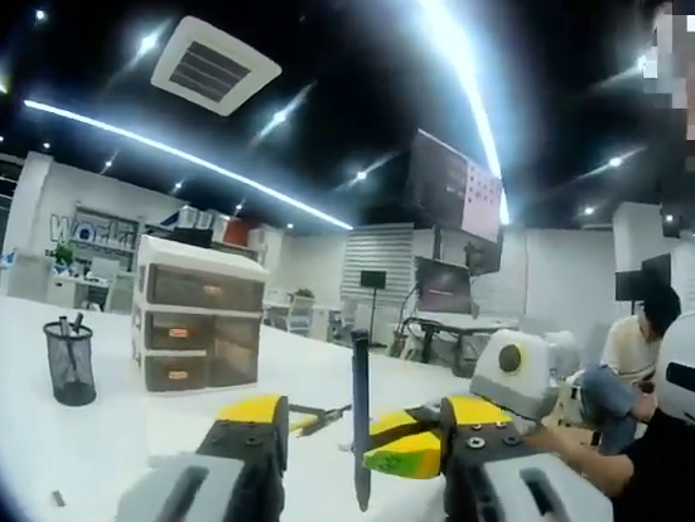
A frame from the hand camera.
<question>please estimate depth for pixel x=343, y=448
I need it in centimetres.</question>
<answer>27.2</answer>
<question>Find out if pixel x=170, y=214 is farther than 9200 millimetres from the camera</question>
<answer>nope</answer>
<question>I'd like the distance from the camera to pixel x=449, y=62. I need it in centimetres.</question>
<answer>163.0</answer>
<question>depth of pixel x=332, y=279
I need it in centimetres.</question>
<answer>585.5</answer>
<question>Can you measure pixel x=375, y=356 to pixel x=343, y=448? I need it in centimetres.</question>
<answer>62.0</answer>
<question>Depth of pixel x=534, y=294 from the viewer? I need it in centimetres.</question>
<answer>388.9</answer>
